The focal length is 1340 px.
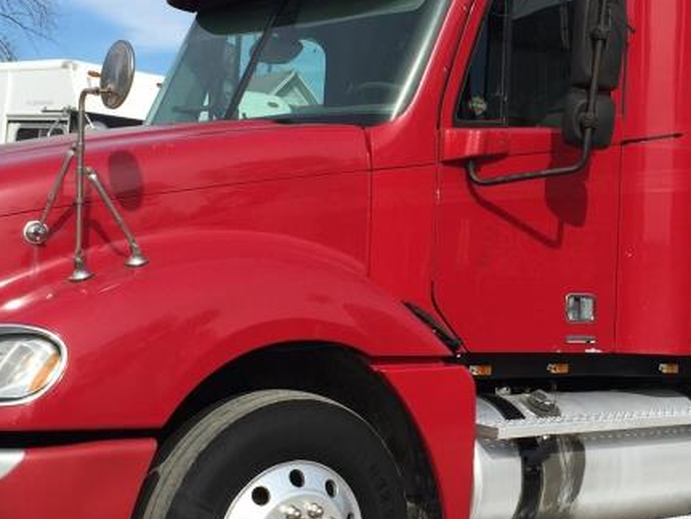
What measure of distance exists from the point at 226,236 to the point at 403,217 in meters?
0.81

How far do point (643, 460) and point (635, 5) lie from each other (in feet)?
6.78

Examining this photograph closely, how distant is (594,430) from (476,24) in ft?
5.89

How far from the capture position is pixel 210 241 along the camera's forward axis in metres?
4.84

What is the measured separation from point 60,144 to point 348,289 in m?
1.24

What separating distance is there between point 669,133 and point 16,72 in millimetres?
9363

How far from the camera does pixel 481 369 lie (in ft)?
18.7

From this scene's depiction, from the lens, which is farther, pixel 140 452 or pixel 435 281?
pixel 435 281

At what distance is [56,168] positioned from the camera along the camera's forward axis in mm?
4822

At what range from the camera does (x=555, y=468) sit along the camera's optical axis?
18.4 ft

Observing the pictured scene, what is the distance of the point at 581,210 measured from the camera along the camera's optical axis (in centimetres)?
585

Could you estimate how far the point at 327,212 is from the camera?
5.20 m

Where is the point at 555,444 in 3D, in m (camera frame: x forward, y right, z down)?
(5.64, 0.89, 0.78)

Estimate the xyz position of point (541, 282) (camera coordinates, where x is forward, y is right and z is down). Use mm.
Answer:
(5762, 845, 101)

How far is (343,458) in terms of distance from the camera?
479 cm

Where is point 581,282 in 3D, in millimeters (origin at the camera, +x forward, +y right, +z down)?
(5884, 1042, 104)

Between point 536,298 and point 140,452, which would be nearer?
point 140,452

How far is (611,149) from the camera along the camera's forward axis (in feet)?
19.5

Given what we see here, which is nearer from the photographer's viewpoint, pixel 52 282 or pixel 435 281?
pixel 52 282

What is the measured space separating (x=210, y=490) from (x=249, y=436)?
220mm

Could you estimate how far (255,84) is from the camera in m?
5.90
